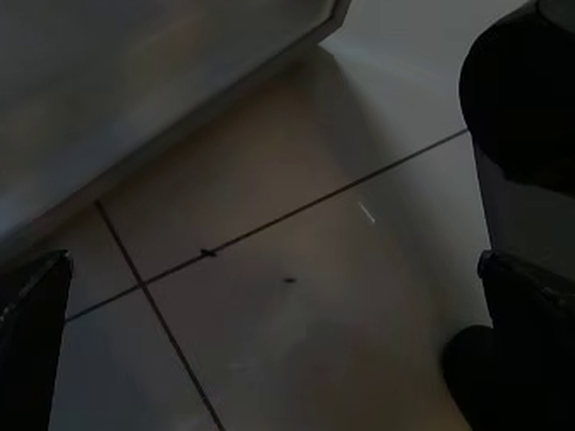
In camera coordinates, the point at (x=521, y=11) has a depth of 33.8 cm.
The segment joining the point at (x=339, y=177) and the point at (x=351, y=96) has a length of 9.2 cm.
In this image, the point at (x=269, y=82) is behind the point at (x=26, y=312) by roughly 62.8 cm.
